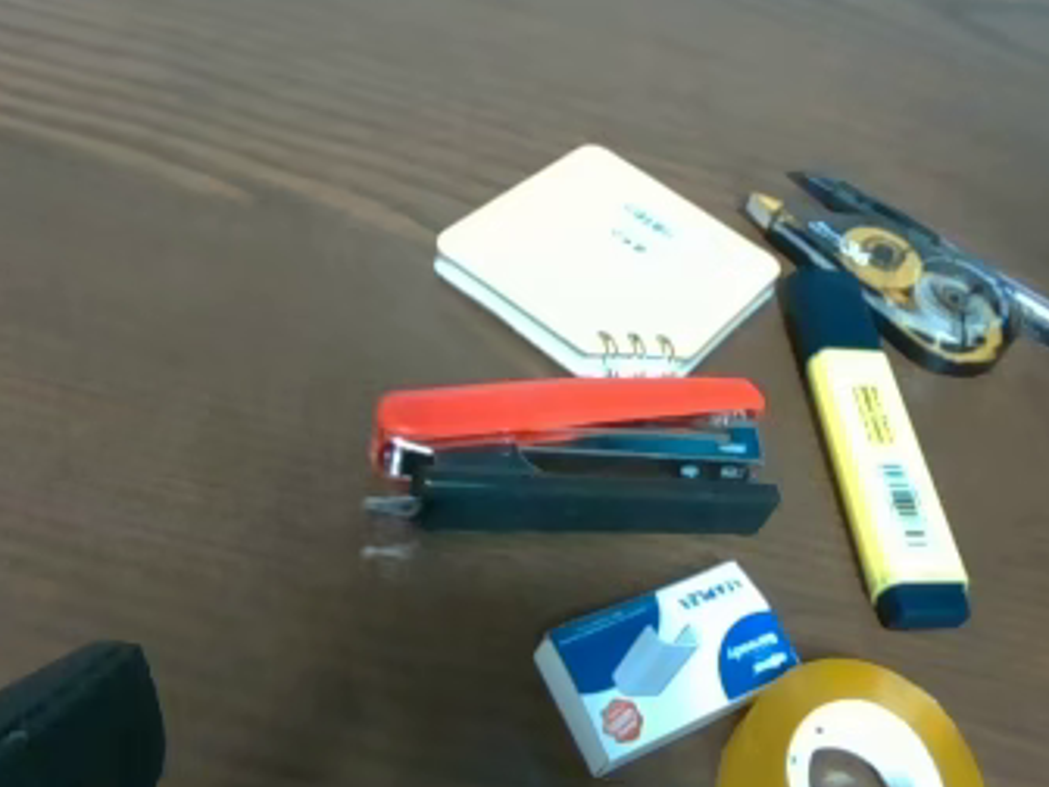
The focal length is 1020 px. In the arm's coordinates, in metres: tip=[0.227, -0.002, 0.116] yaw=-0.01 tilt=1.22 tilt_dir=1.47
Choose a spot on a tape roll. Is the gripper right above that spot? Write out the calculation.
Tape roll: pixel (841, 704)
Where the gripper would land: below the image
Gap right in the image ≈ 0.077 m
Gap up in the image ≈ 0.054 m
Image right, in the arm's axes = (cos(yaw), sin(yaw)) = (cos(-0.01), sin(-0.01)) = (1.000, -0.010)
Image up, in the arm's axes = (-sin(yaw), cos(yaw)) = (0.010, 1.000)
Move = gap right × image right + gap up × image up = 0.077 × (1.000, -0.010) + 0.054 × (0.010, 1.000) = (0.078, 0.053) m
Goal = tip + move = (0.227, -0.002) + (0.078, 0.053) = (0.305, 0.051) m
Length of the move = √(0.078² + 0.053²) = 0.094 m
Lined up (within 0.02 m)? 0.094 ≥ 0.02, so no
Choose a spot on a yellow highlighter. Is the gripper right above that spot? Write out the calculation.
Yellow highlighter: pixel (916, 579)
Where the gripper would land: below the image
Gap right in the image ≈ 0.104 m
Gap up in the image ≈ 0.090 m
Image right, in the arm's axes = (cos(yaw), sin(yaw)) = (cos(-0.01), sin(-0.01)) = (1.000, -0.010)
Image up, in the arm's axes = (-sin(yaw), cos(yaw)) = (0.010, 1.000)
Move = gap right × image right + gap up × image up = 0.104 × (1.000, -0.010) + 0.090 × (0.010, 1.000) = (0.105, 0.089) m
Goal = tip + move = (0.227, -0.002) + (0.105, 0.089) = (0.332, 0.087) m
Length of the move = √(0.105² + 0.089²) = 0.138 m
Lined up (within 0.02 m)? 0.138 ≥ 0.02, so no
